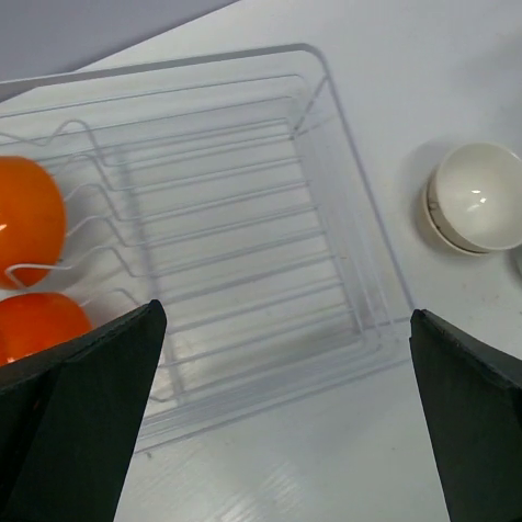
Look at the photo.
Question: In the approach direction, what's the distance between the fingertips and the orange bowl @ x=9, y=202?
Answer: 0.165 m from the fingertips.

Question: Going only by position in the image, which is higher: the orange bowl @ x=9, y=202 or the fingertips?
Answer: The orange bowl @ x=9, y=202 is higher in the image.

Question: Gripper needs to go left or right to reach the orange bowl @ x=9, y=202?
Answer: Hmm, left.

